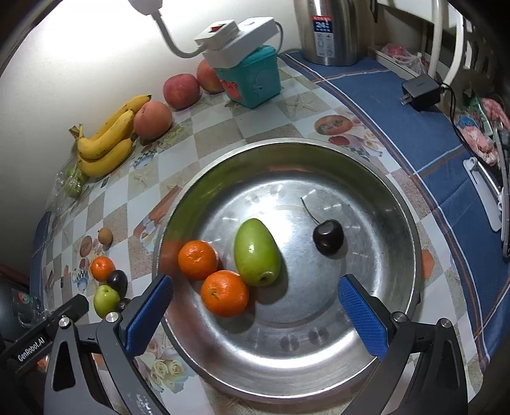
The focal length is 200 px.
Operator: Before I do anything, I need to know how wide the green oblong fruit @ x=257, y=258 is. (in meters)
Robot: roughly 0.034 m
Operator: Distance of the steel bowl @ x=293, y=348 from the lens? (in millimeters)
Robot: roughly 139 mm
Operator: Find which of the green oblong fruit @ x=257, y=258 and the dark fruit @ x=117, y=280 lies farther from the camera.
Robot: the dark fruit
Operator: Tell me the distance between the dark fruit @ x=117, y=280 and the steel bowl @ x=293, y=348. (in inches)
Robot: roughly 8.3 in
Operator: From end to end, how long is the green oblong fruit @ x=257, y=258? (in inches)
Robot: roughly 2.2 in
